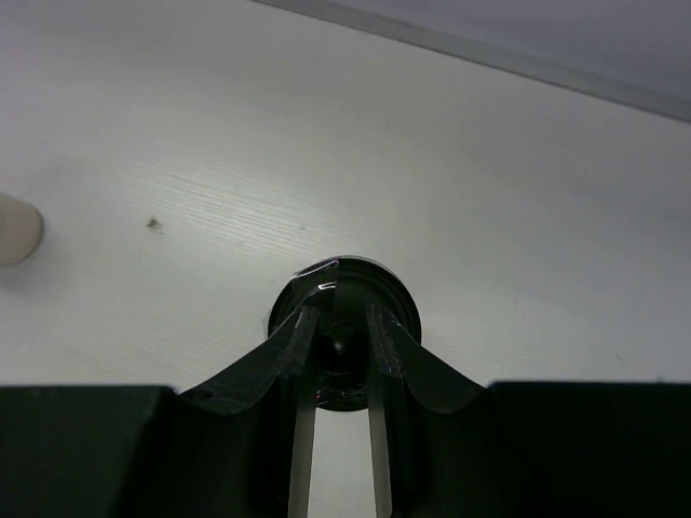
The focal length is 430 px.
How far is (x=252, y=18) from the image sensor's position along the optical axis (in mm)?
436

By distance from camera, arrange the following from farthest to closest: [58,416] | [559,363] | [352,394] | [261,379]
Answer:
[559,363]
[352,394]
[261,379]
[58,416]

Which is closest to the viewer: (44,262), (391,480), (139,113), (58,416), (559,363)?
(58,416)

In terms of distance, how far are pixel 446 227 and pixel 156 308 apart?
27.4 centimetres

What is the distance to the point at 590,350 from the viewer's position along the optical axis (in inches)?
14.46

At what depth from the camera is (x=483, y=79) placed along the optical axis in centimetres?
41.8

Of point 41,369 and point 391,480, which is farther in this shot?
point 41,369

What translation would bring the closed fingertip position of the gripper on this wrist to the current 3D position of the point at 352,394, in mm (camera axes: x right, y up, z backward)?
(4, -31, -11)

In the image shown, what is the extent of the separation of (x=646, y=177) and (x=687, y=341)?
152 mm

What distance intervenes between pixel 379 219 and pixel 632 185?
24.0 cm

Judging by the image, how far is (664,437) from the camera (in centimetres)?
3.0

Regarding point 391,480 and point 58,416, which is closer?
point 58,416

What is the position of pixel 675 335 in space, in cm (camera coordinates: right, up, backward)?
(29.2, -6.8, -36.8)

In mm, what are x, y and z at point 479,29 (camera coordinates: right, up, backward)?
(142, 234, -433)

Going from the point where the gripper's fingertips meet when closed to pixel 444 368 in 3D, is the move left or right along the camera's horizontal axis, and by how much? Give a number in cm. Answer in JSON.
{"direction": "right", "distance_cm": 2.1}

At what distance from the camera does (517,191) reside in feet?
1.299

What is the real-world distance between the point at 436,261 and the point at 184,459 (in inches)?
14.33

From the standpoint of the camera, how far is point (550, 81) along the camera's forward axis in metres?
0.427

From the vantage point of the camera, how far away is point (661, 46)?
0.393 m

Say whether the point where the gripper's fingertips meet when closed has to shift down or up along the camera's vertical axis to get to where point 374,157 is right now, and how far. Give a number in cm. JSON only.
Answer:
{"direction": "up", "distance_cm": 11.6}

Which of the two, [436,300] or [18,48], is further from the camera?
[18,48]

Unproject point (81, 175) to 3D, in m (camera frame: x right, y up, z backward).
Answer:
(-0.252, 0.079, -0.407)

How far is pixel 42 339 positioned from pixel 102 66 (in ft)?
0.902

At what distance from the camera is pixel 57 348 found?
1.236 feet

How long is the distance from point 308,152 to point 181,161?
12.2 centimetres

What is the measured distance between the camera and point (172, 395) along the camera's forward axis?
33 millimetres

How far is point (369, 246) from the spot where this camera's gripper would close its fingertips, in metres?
0.243
